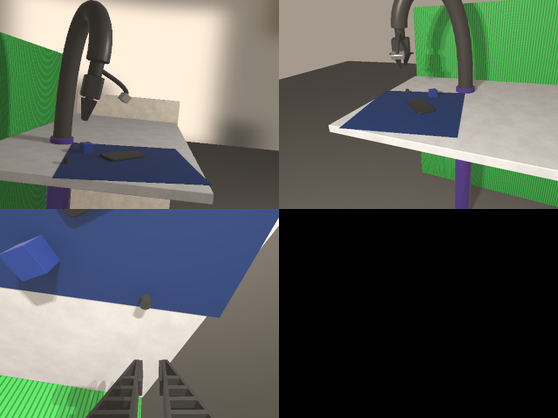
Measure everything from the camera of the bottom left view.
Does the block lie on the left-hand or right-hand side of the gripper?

Left.

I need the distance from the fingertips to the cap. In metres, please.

0.121 metres.

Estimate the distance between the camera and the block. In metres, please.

0.169 metres.

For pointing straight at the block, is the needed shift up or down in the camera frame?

Up.

